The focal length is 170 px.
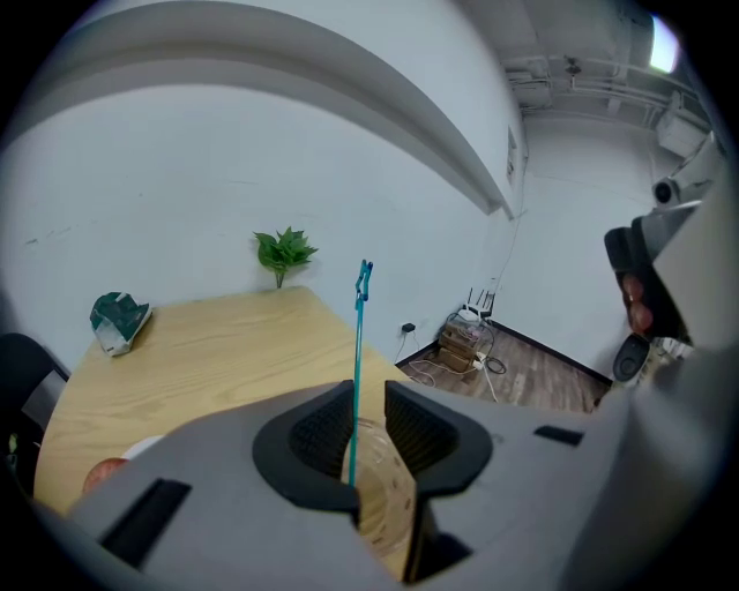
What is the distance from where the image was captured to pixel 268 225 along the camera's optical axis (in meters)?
0.445

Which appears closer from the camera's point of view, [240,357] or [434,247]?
[240,357]

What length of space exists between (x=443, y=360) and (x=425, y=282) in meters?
0.850

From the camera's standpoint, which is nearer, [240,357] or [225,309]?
[240,357]

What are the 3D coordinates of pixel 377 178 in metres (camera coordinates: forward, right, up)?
(0.610, 0.032, 0.465)

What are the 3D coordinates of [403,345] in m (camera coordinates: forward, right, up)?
(1.201, 0.247, -0.353)

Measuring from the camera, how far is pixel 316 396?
81 millimetres

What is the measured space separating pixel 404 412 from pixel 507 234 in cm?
267.6

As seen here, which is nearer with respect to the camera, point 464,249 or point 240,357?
point 240,357

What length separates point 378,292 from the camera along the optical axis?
2.756 feet

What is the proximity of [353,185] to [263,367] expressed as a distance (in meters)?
0.617

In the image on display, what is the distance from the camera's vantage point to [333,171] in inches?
19.69

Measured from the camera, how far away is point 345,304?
2.401ft

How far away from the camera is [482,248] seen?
164.0cm

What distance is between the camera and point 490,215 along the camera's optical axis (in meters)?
1.508

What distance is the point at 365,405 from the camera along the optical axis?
21.8 centimetres

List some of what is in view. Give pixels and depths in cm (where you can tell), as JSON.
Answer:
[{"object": "stick", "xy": [358, 345]}, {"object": "small plant", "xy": [284, 249], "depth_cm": 46.5}, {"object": "clear cup", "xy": [387, 486]}]

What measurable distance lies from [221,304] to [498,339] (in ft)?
8.689
